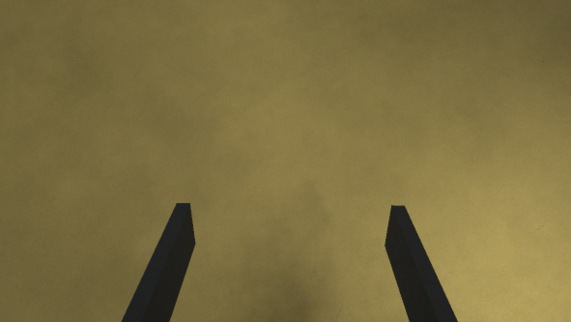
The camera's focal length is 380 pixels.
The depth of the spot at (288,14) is 22.3 cm.
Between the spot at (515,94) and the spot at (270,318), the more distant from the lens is the spot at (515,94).
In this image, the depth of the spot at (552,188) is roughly 17.5 cm.
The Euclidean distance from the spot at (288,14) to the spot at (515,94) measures 13.1 cm.
